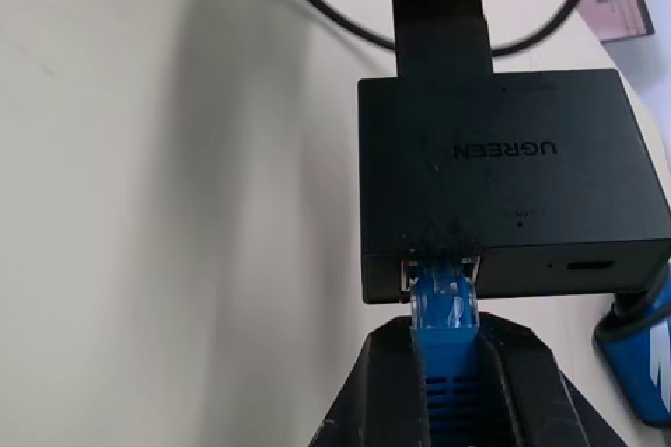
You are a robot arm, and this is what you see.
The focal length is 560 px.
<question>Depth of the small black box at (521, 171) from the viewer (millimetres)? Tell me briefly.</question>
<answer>Along the camera's viewing axis, the small black box at (521, 171) is 106 mm out.</answer>
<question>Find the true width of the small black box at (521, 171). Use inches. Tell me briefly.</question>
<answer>Edge to edge, the small black box at (521, 171) spans 2.3 in.</answer>
